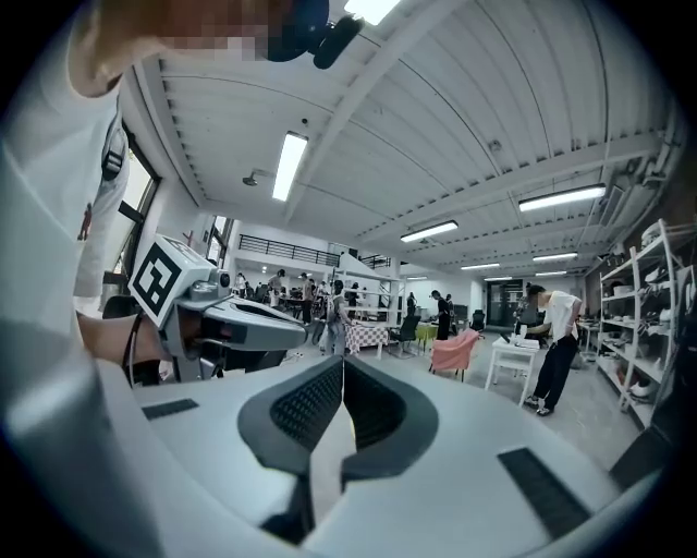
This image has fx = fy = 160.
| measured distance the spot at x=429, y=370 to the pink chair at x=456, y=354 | 0.9 m |
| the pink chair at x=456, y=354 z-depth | 2.0 m |
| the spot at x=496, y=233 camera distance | 2.8 m |
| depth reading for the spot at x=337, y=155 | 1.7 m |
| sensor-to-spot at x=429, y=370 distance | 2.6 m |
